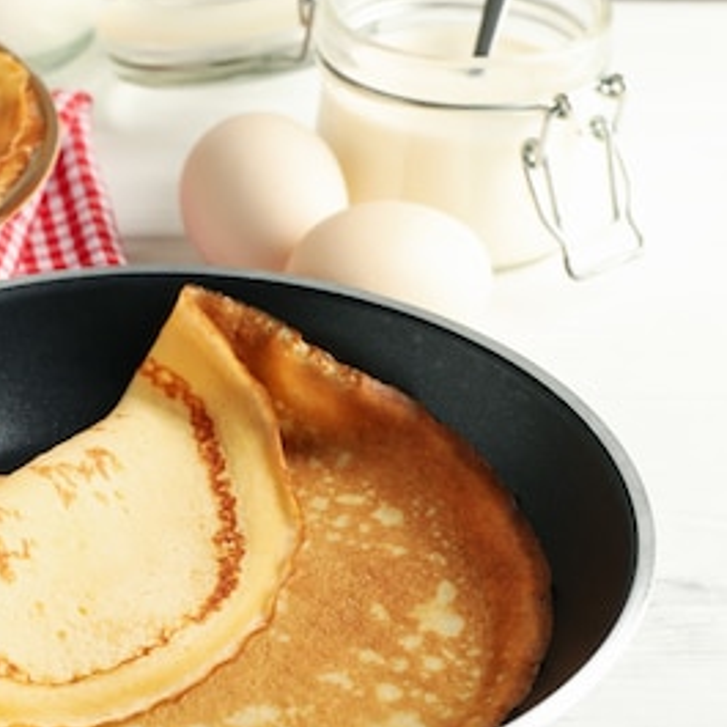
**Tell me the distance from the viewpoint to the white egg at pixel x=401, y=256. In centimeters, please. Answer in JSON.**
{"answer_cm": 102.4}

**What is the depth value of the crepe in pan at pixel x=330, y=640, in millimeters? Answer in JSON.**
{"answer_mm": 876}

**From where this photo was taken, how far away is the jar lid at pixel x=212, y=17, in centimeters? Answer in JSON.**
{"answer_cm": 122.4}

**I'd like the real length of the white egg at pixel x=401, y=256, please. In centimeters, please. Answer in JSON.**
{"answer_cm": 5.7}

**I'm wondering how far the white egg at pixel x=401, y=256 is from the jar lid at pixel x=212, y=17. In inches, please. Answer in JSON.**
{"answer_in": 8.7}

